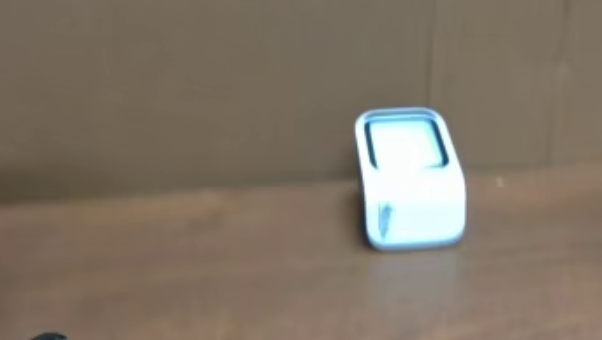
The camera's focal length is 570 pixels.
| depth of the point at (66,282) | 50 cm |
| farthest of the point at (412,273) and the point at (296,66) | the point at (296,66) |
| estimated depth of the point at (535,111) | 62 cm |
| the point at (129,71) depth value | 61 cm |
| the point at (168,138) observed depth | 64 cm |
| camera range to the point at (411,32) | 59 cm |
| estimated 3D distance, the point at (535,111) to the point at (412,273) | 27 cm |
